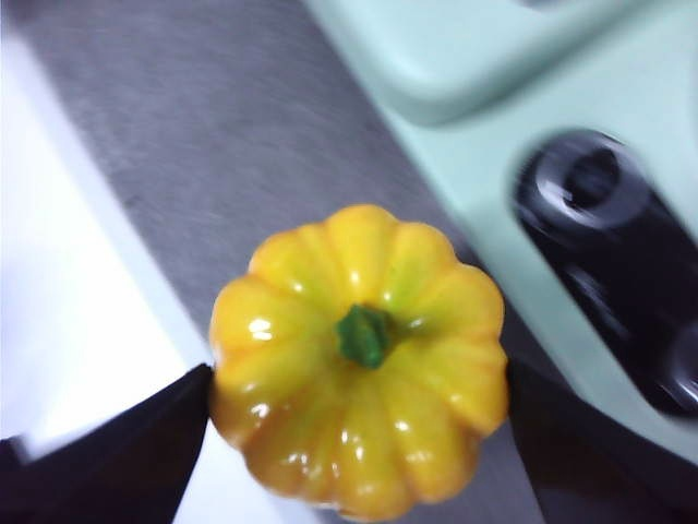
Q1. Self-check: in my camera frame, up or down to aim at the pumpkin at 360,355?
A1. Up.

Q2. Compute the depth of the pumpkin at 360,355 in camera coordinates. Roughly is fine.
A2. About 10 cm.

